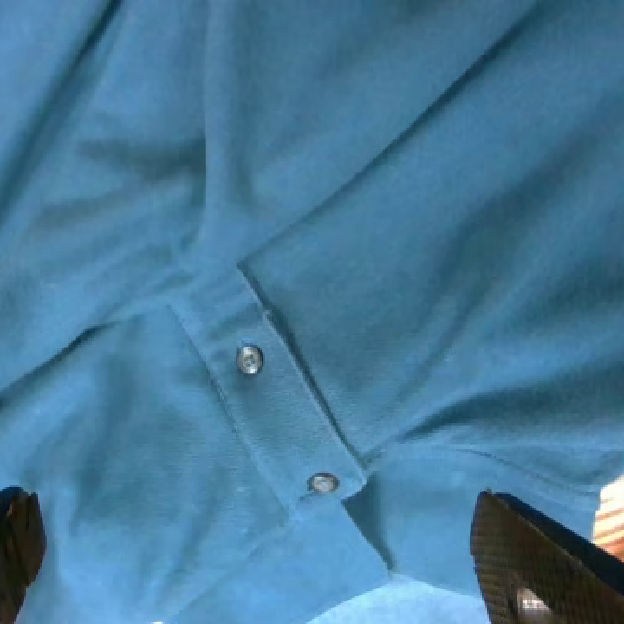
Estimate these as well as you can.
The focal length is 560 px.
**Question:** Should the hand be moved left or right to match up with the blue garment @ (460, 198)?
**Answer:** right

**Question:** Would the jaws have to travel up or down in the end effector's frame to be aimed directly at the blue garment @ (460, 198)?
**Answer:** up

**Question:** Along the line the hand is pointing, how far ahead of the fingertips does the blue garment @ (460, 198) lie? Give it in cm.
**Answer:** 14.0

